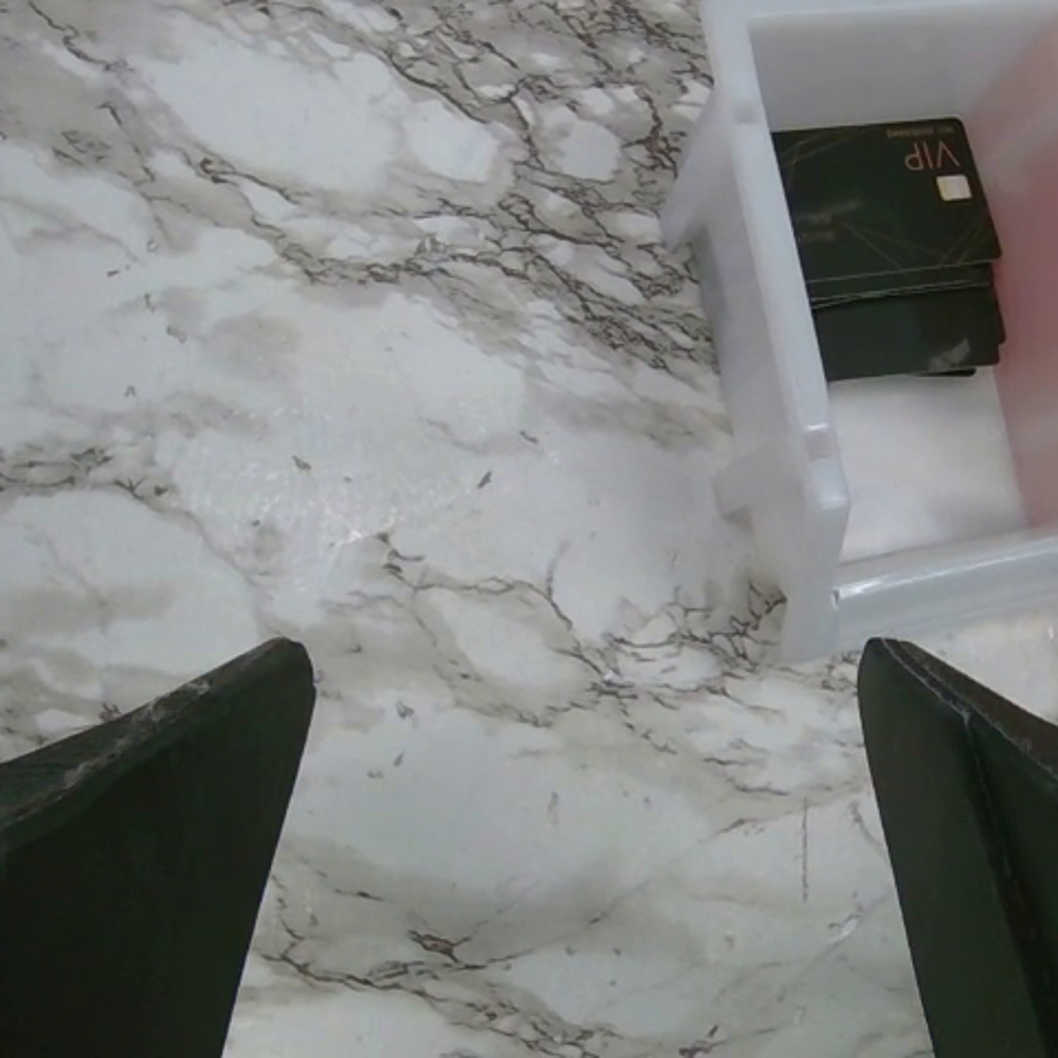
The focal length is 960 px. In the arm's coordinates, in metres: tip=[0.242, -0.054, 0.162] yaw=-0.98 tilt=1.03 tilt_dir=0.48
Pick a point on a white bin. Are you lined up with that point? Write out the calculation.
White bin: at (953, 501)
Where the gripper would land if it went straight down: (516, 673)
Offset right in the picture ≈ 0.149 m
Offset up in the picture ≈ 0.059 m
Picture right, in the arm's axes = (cos(yaw), sin(yaw)) = (cos(-0.98), sin(-0.98)) = (0.557, -0.830)
Picture up, in the arm's axes = (-sin(yaw), cos(yaw)) = (0.830, 0.557)
Move = offset right × picture right + offset up × picture up = 0.149 × (0.557, -0.830) + 0.059 × (0.830, 0.557) = (0.132, -0.091) m
New position = tip + move = (0.242, -0.054) + (0.132, -0.091) = (0.374, -0.145) m
Length of the move = √(0.132² + (-0.091)²) = 0.160 m
Lined up (within 0.02 m)? 0.160 ≥ 0.02, so no
